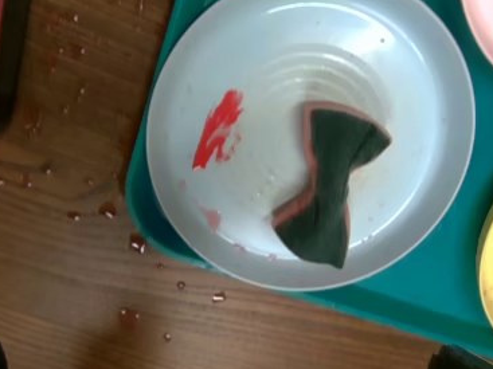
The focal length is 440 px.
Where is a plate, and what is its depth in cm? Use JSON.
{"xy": [320, 34], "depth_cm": 24.6}
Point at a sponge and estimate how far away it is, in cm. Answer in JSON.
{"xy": [344, 141], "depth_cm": 23.7}
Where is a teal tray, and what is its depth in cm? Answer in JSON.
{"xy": [419, 297], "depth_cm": 30.7}
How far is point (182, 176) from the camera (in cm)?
27.7
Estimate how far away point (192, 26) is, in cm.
23.3
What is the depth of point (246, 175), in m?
0.28
